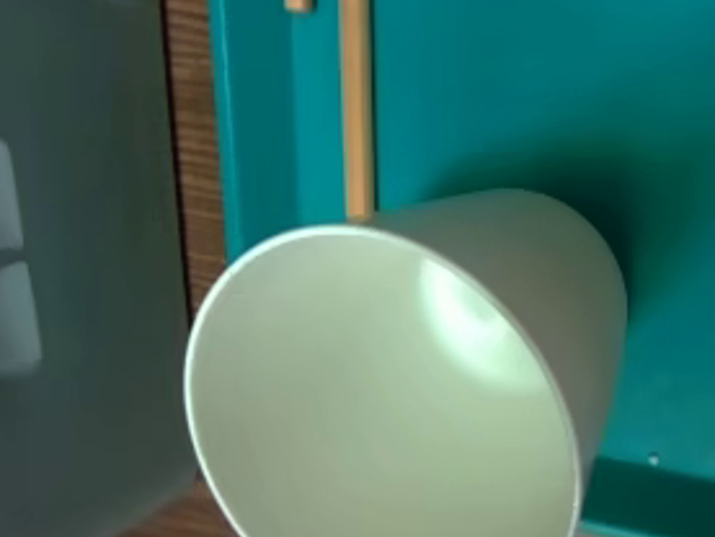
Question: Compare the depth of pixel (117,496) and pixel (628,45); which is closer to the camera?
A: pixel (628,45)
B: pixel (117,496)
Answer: A: pixel (628,45)

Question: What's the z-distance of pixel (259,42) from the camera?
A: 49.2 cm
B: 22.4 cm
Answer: B: 22.4 cm

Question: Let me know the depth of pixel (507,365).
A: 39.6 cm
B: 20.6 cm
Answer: B: 20.6 cm

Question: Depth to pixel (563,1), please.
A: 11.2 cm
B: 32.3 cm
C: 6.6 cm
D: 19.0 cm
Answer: D: 19.0 cm

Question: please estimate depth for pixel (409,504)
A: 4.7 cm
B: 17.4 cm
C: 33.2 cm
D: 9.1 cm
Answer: B: 17.4 cm

